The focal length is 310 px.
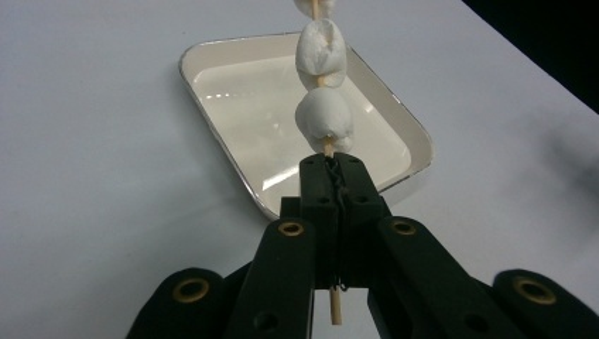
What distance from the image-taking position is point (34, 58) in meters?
0.189

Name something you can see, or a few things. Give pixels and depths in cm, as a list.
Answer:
- white tray [212,127]: 17.8 cm

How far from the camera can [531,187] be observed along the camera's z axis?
270 millimetres

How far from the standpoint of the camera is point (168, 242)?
0.504 ft

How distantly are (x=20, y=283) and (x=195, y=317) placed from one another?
0.417 feet

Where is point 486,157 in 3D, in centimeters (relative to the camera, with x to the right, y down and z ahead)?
(16.8, -1.1, 27.4)

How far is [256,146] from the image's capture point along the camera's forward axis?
0.201 meters

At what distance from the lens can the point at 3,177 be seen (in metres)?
0.147

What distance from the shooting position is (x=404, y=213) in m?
0.210

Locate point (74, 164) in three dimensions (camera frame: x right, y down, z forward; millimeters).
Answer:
(-119, -3, 161)

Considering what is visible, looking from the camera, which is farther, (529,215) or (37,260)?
(529,215)

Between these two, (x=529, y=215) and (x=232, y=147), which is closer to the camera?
(x=232, y=147)

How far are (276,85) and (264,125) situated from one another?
43 mm

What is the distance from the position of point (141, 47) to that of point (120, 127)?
3.00 inches

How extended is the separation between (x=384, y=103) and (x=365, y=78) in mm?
29

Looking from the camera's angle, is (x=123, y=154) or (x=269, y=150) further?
(x=269, y=150)

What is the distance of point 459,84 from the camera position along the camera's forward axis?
332 millimetres

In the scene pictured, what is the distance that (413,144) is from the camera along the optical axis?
0.789 ft
